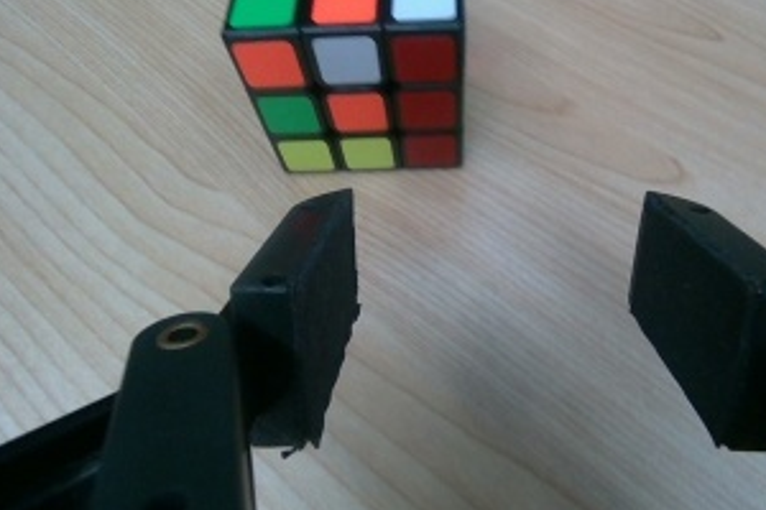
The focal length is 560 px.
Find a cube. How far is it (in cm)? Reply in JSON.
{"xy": [348, 39], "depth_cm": 12.6}
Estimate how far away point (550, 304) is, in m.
0.149
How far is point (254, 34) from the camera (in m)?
0.125
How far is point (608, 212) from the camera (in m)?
0.162
